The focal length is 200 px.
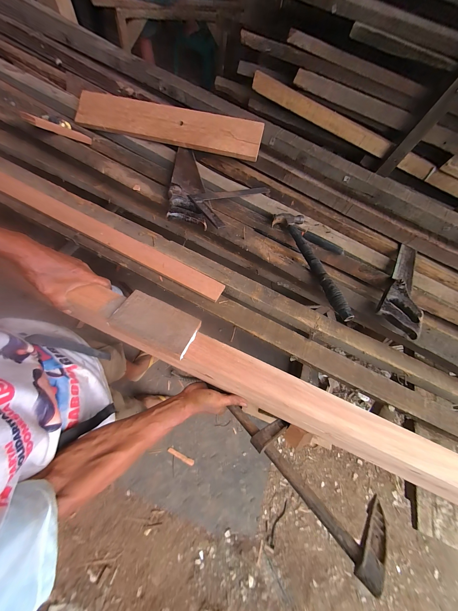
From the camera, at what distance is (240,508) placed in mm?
1007

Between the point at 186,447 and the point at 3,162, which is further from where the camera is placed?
the point at 186,447

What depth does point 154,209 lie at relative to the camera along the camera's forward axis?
58.2 cm

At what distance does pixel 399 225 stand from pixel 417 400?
1.487 ft

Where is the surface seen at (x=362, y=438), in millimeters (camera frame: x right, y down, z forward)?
(226, 224, 345)

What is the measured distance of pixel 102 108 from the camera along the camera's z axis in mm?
642

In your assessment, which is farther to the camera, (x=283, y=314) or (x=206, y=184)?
(x=206, y=184)

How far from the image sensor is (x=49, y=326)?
493mm

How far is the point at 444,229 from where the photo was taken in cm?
52.3

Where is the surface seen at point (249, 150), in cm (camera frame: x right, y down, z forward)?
(5.9, -45.5, 59.9)

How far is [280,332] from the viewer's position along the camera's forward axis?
49.9 cm

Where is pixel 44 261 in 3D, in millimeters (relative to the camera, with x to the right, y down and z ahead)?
(-309, -74, 342)

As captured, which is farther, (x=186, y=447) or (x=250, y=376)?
(x=186, y=447)

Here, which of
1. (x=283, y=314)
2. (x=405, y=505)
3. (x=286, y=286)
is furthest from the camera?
(x=405, y=505)

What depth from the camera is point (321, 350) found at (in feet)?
1.637

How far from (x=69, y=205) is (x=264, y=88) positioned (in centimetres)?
94.7

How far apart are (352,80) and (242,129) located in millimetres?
529

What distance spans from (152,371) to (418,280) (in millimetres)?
1220

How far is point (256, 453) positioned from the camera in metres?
1.078

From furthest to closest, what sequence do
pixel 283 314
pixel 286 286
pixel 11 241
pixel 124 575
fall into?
1. pixel 124 575
2. pixel 286 286
3. pixel 283 314
4. pixel 11 241

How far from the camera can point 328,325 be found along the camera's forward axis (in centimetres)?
52.4

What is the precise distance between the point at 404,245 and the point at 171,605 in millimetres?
1631

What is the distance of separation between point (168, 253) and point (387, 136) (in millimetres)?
987
